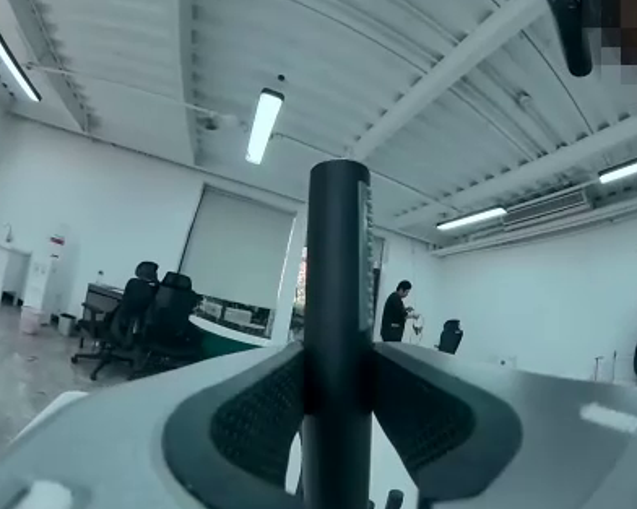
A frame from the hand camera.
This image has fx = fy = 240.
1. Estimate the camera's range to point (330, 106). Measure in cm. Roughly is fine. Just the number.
200
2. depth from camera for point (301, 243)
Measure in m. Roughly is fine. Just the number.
3.95
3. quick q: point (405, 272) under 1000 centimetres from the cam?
yes
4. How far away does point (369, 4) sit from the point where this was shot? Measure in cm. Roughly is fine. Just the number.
101
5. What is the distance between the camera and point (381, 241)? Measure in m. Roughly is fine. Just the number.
4.54
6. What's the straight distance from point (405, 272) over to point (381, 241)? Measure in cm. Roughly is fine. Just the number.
80
